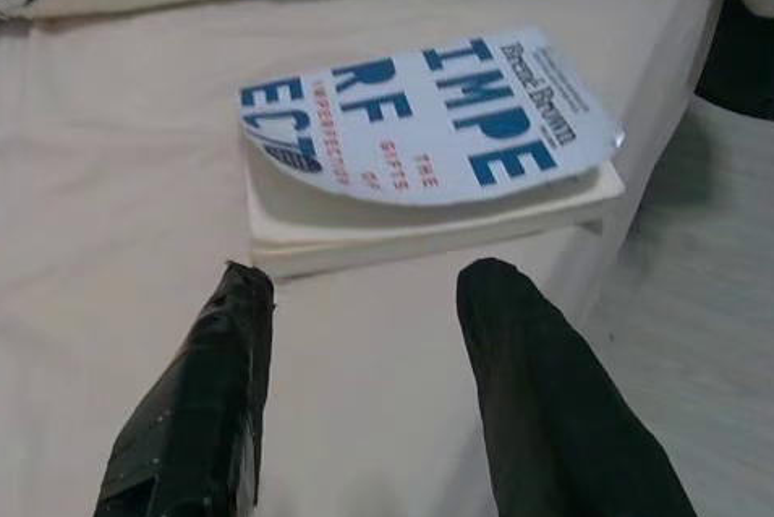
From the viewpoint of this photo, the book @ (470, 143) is 37.2 cm away.
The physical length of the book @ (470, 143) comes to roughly 20.0 cm.
